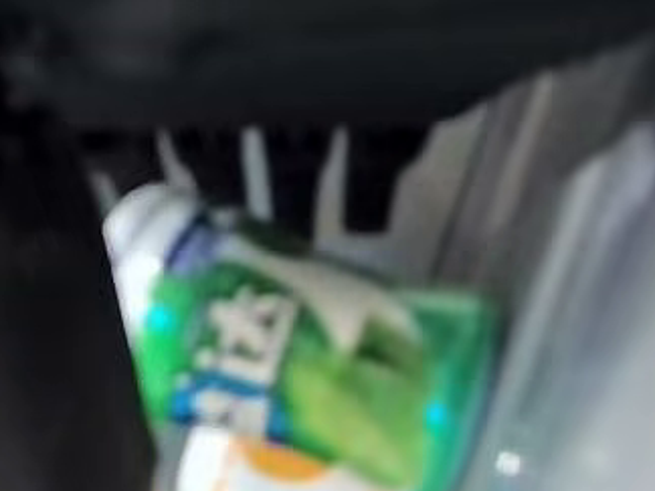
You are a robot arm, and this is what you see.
What's the range from the camera to the point at (184, 140)? Reply in plain English.
=> Roughly 128 mm.
Of the point at (67, 368) and the point at (560, 348), which is a longer way from the camera? Reply in plain English.
=> That would be the point at (560, 348).
What's the depth of the point at (193, 368) in this frame? Reply in plain English.
=> The camera is 125 mm from the point at (193, 368).
Going by depth from the camera, is the point at (455, 338) the nearer one relative to the point at (154, 477)?
=> no
Is the point at (114, 144) at less than 60 mm from the camera?
=> no
Could you work out the distance between the point at (193, 368) and the point at (455, 338)? Reply in plain English.
=> Around 54 mm, point to point.
